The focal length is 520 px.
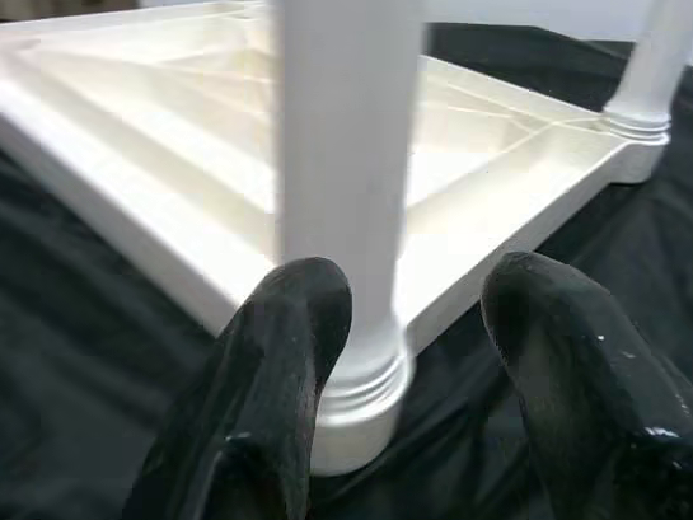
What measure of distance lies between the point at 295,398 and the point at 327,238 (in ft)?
0.232

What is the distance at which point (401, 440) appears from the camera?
7.13 inches

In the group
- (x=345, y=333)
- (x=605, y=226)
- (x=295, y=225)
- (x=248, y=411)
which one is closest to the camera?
(x=248, y=411)

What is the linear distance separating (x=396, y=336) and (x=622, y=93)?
0.909ft

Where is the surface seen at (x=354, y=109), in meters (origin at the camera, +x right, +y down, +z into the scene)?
(0.002, -0.034, 0.115)

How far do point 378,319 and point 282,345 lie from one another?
81mm

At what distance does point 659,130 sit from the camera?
327 millimetres

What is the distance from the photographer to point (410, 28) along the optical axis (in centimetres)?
11.0

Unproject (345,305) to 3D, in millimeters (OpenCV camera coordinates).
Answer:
(0, 8, 93)

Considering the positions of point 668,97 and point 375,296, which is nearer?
point 375,296

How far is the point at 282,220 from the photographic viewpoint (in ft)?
0.444

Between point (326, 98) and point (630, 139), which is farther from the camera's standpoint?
point (630, 139)

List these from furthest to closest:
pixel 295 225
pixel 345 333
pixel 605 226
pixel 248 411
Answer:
pixel 605 226 → pixel 295 225 → pixel 345 333 → pixel 248 411

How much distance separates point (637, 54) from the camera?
327 millimetres

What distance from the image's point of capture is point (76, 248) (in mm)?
237

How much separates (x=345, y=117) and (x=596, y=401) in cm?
8.0

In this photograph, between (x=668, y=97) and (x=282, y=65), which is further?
(x=668, y=97)

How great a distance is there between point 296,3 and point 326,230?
0.052 m

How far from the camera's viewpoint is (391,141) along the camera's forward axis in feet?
0.399

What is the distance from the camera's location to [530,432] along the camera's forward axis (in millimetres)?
82

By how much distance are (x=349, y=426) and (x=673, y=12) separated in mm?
341

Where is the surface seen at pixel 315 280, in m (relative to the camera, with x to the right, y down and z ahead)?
(-0.005, 0.003, 0.087)

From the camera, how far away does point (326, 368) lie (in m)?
0.086
